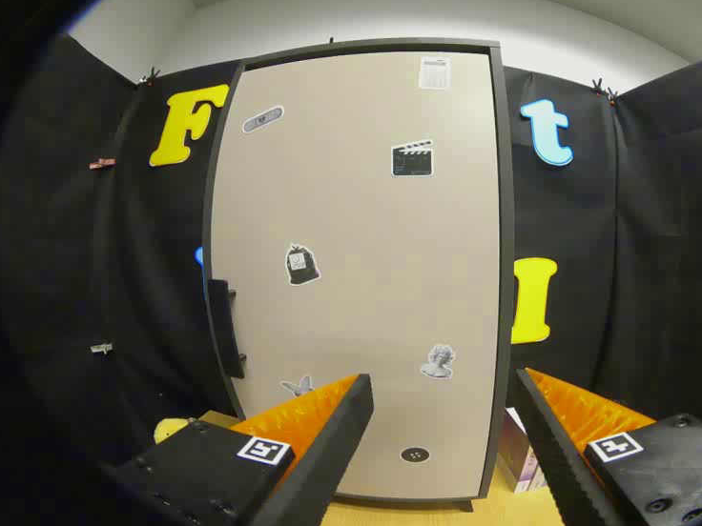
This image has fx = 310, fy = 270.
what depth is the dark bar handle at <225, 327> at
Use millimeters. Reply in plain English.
In camera coordinates, the dark bar handle at <225, 327> has a depth of 393 mm.
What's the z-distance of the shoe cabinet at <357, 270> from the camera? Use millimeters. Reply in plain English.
The distance from the camera to the shoe cabinet at <357, 270> is 350 mm.
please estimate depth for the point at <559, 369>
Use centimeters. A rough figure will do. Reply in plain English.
In camera coordinates, the point at <559, 369> has a depth of 76 cm.
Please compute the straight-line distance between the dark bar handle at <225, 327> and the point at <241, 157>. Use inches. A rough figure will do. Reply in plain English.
Measured in 3D, the distance from the dark bar handle at <225, 327> to the point at <241, 157> is 10 in.
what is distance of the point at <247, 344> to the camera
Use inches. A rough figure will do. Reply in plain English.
The camera is separated from the point at <247, 344> by 16 in.
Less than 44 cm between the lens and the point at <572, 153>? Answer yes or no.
no
